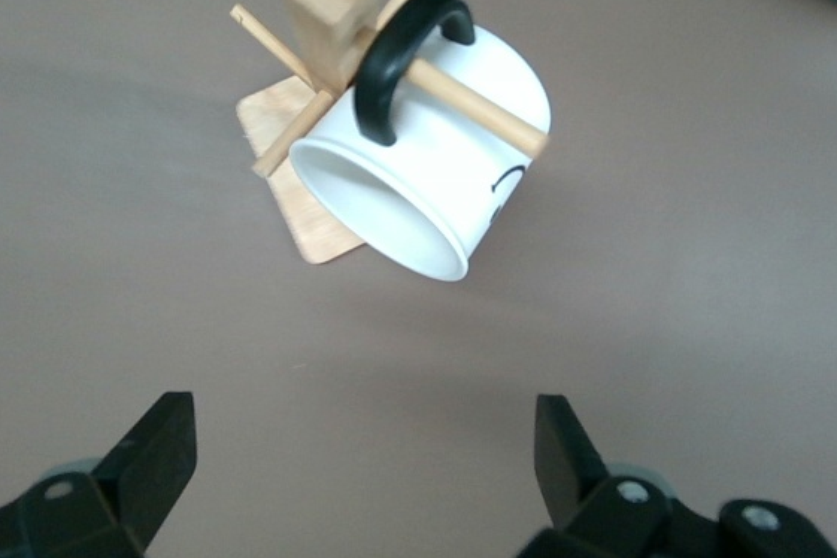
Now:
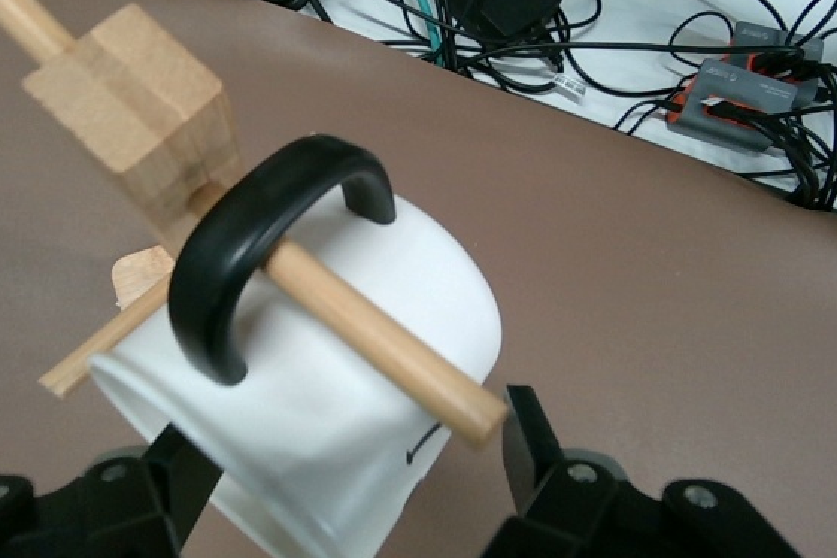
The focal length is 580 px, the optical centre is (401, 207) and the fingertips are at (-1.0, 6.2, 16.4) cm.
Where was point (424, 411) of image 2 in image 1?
[506, 147]
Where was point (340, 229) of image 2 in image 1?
[441, 49]
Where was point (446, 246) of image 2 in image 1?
[511, 57]
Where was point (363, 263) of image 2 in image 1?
[456, 71]
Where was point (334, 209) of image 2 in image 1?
[435, 38]
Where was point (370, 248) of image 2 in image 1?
[461, 61]
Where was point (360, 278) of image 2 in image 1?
[455, 80]
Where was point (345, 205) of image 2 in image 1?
[441, 34]
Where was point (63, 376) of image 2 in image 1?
[266, 163]
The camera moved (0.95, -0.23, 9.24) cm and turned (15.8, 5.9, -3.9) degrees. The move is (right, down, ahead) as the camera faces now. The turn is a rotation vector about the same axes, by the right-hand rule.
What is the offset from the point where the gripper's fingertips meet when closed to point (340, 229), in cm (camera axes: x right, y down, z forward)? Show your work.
Same point in image 1: (441, 49)
Lens distortion: small
Corrected for the turn = (441, 49) rotated by (-15.8, -5.9, 3.9) degrees = (385, 214)
Parallax in x = 385 − 340 = 45 px
Pixels from centre = 385 − 401 = -16 px
Depth = (focal length × move right − pixels from centre × move ahead) / parallax = (580 × 0.95 − (-16) × 9.24) / 45 = (551 − (-147.84)) / 45 = 698.84 / 45 = 15.5 cm
Right of the camera = (x − centre x) × depth / focal length = (340 − 401) × 15.5 / 580 = -1.6 cm
Down from the camera = (y − centre y) × depth / focal length = (229 − 207) × 15.5 / 580 = 0.6 cm
Offset = (right, down, depth) − fingertips = (-1.6, 0.6, 15.5) − (-1.0, 6.2, 16.4) = (-0.6, -5.6, -0.9) cm
Would the fingertips close on that exact spot? no
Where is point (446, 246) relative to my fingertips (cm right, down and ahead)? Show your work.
Same point in image 1: (511, 57)
Lens distortion: small
Corrected for the turn = (511, 57) rotated by (-15.8, -5.9, 3.9) degrees = (452, 227)
Parallax in y = 227 − 246 = -19 px
Pixels from centre = 227 − 207 = 20 px
Depth = (focal length × move down − pixels from centre × move ahead) / parallax = (580 × (-0.23) − 20 × 9.24) / (-19) = (-133.4 − 184.8) / (-19) = -318.2 / (-19) = 16.7 cm
Right of the camera = (x − centre x) × depth / focal length = (446 − 401) × 16.7 / 580 = 1.3 cm
Down from the camera = (y − centre y) × depth / focal length = (246 − 207) × 16.7 / 580 = 1.1 cm
Offset = (right, down, depth) − fingertips = (1.3, 1.1, 16.7) − (-1.0, 6.2, 16.4) = (2.3, -5.1, 0.3) cm
Would the fingertips close on that exact spot? no
